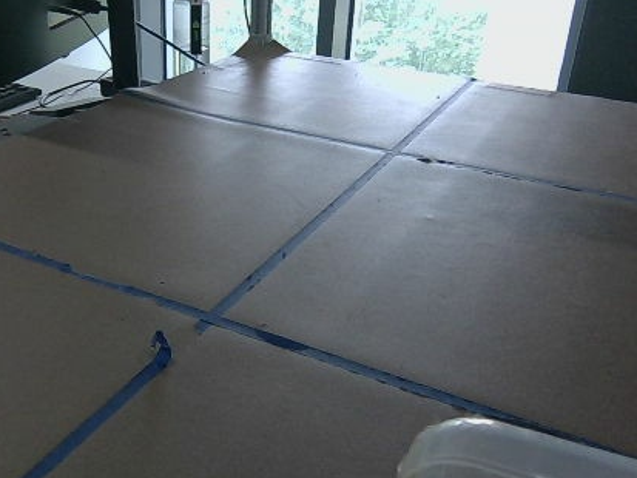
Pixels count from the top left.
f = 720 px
[request] What's the range from the camera to point 435,138 (inches)?
[reply] It's 35.7 in away.
[request] Point 381,111 closer than 20 in to the lens?
[reply] no
[request] Which has the larger depth value, point 259,384 or point 481,244?
[reply] Point 481,244, it's more distant.
[request] Depth estimate for point 461,326, please. Give it in inches.
[reply] Approximately 20.9 in.
